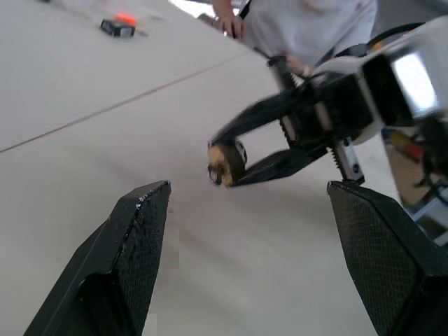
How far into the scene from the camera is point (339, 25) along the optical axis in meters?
0.909

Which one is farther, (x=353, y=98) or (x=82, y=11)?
(x=82, y=11)

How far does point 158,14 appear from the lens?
0.575 meters

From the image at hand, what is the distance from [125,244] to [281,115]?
148 millimetres

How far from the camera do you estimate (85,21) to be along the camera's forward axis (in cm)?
41.2

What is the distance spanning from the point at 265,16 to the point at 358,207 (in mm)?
1029

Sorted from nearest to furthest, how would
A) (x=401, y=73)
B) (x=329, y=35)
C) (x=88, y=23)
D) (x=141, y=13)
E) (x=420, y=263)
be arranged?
(x=420, y=263) < (x=401, y=73) < (x=88, y=23) < (x=141, y=13) < (x=329, y=35)

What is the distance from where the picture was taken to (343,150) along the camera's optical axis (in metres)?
0.186

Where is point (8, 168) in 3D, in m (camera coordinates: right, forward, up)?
(-0.148, 0.186, 0.001)

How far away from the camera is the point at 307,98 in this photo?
0.179 metres

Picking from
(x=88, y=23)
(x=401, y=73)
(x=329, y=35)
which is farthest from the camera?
(x=329, y=35)

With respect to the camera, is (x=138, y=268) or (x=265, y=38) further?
(x=265, y=38)

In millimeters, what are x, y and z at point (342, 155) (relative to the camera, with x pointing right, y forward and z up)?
(81, 187, 10)

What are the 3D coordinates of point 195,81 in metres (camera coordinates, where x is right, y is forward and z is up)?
(-0.042, 0.409, 0.132)

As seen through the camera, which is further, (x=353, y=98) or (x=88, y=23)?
(x=88, y=23)

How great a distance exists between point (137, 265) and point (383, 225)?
62 mm

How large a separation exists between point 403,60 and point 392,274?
0.377ft

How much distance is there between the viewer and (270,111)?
18.0 cm

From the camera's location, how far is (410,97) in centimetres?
13.7

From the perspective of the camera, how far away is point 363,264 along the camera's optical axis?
7.7 cm

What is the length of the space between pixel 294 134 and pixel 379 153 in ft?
1.424

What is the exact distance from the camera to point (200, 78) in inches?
16.81

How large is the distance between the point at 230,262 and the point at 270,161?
79 millimetres
